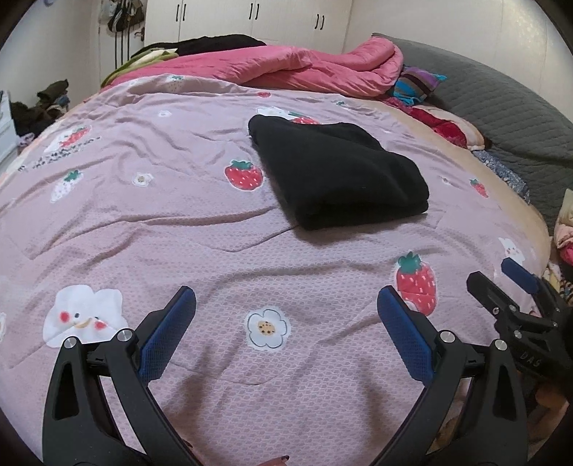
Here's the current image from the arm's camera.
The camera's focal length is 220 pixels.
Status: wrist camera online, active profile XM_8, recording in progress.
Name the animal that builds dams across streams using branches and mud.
The beaver builds dams from branches and mud.
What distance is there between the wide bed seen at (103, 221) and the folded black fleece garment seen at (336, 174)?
Roughly 261mm.
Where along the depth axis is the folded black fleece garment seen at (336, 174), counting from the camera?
Roughly 215mm.
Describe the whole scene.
A bed with a pale pinkish cover printed with strawberries and flowers fills most of the view, and a folded black piece of fabric lies on it. A rolled pink blanket runs along the far side, with a grey padded headboard and some colourful fabric items to the right. White cabinets stand in the background, and black gripper fingers with blue inner pads show in the foreground.
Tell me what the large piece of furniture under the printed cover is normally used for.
Sleeping or resting on.
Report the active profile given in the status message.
The active profile is XM_8.
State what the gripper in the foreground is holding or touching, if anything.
The gripper doesn't appear to be holding anything; its fingers are open above the bedcover.
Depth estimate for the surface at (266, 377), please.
Roughly 121mm.
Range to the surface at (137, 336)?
Roughly 64mm.
